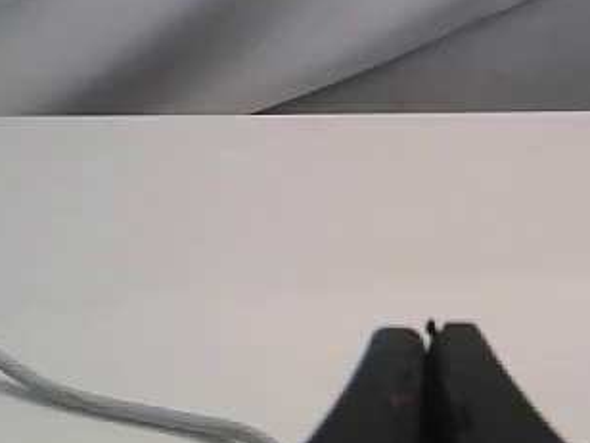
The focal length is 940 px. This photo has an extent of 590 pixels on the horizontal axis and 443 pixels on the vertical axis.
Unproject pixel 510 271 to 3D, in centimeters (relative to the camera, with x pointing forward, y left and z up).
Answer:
(50.9, -11.8, -2.8)

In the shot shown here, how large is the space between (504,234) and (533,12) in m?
0.45

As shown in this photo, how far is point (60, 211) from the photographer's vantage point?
23.23 inches

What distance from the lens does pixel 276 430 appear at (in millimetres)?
413

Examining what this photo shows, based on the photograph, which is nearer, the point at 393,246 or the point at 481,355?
the point at 481,355

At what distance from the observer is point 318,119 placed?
0.70m

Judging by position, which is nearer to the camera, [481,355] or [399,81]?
[481,355]

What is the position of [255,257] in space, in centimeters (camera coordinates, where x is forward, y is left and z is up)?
(53.5, 2.2, -2.0)

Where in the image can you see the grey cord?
[154,413]

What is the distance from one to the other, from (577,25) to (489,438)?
91.4 cm

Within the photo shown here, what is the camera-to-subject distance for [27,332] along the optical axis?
1.591 ft

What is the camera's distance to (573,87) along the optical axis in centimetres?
96.7

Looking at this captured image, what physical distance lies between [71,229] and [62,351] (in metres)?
0.12

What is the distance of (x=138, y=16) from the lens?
88.6 centimetres

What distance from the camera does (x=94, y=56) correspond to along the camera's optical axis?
90.0cm

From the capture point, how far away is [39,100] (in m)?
0.92

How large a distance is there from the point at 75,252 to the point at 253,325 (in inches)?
5.02

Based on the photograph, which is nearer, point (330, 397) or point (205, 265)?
point (330, 397)
